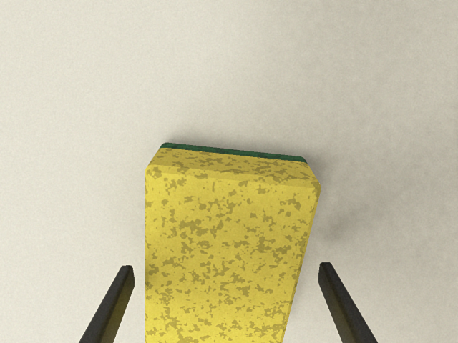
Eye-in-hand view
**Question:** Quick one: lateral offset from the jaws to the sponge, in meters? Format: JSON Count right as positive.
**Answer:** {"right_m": -0.001}

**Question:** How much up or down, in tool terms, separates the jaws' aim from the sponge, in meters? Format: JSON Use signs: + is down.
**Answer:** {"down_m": -0.019}

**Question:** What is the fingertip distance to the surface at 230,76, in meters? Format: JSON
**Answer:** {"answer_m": 0.084}

